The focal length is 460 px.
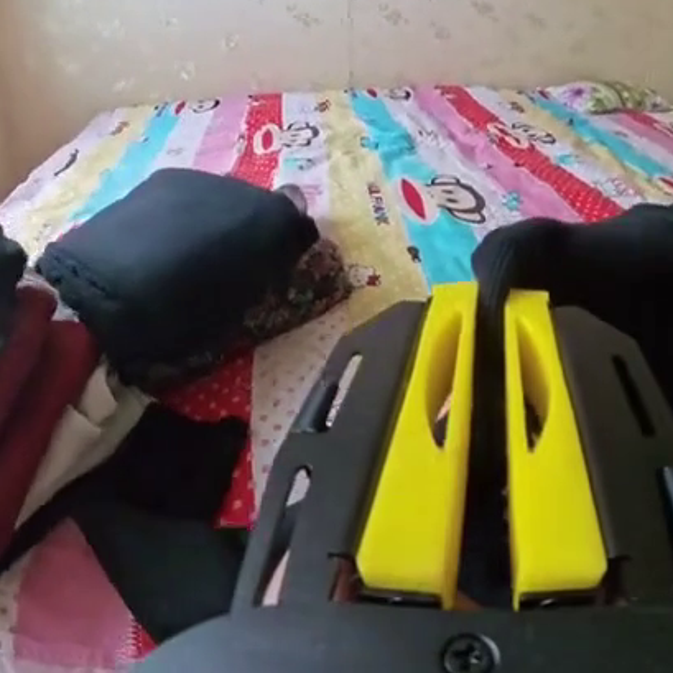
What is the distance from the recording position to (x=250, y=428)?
485mm

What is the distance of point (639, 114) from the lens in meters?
1.363

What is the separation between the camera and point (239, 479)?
0.438m

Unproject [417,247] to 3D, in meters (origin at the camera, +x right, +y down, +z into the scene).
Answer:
(0.125, -0.141, 0.730)

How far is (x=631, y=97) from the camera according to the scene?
54.93 inches

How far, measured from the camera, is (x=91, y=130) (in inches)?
58.94

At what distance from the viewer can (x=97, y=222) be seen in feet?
1.865

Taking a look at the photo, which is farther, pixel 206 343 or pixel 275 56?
pixel 275 56

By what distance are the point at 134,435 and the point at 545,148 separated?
1.161 m

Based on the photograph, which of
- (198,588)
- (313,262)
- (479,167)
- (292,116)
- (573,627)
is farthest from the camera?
(292,116)

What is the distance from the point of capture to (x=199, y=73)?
61.87 inches

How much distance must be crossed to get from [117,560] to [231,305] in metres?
0.274

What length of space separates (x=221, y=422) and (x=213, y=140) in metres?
1.009

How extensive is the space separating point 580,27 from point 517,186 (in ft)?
3.924

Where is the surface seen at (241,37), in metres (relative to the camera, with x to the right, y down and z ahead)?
(-0.410, -1.039, 1.496)

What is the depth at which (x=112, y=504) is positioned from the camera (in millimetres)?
427

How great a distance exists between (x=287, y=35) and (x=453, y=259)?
1300 mm

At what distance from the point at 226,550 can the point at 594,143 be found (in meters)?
1.355

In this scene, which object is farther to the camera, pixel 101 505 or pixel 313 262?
pixel 313 262

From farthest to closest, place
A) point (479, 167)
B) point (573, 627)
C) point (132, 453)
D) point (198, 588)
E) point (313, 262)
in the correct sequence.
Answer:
point (479, 167) > point (313, 262) > point (132, 453) > point (198, 588) > point (573, 627)

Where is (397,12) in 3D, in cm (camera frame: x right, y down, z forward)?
(14.6, -116.5, 144.6)

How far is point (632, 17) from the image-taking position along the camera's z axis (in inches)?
54.50
